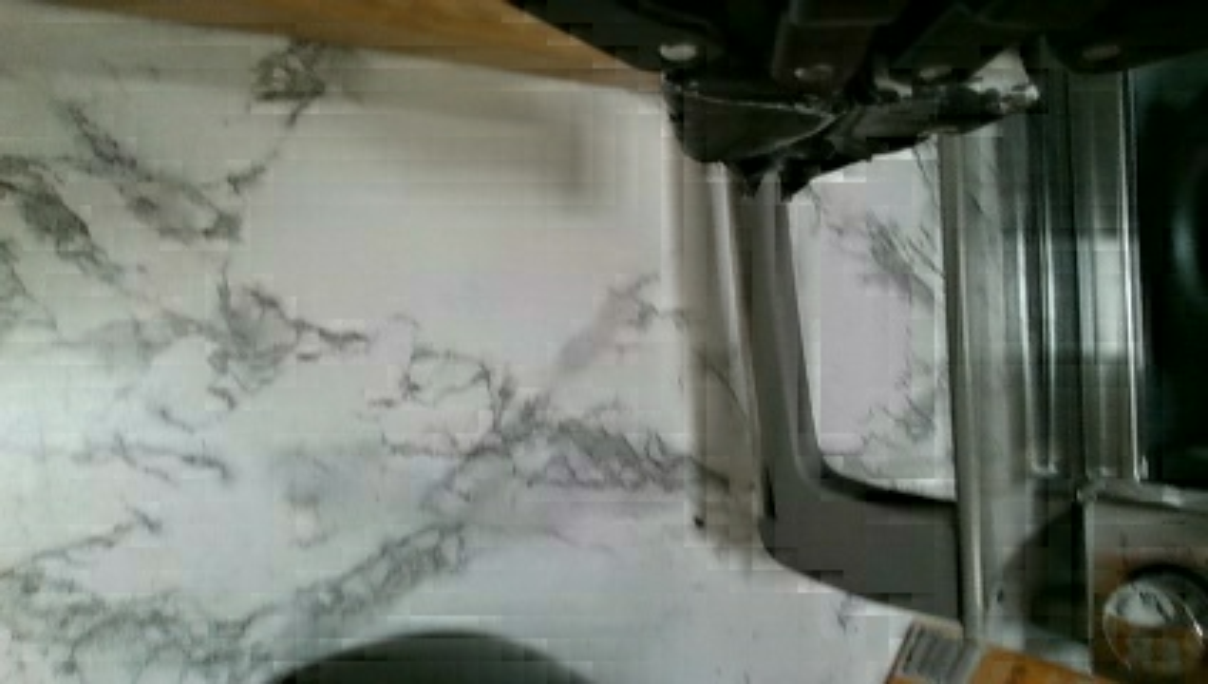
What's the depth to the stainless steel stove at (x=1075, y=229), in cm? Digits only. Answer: 36.2
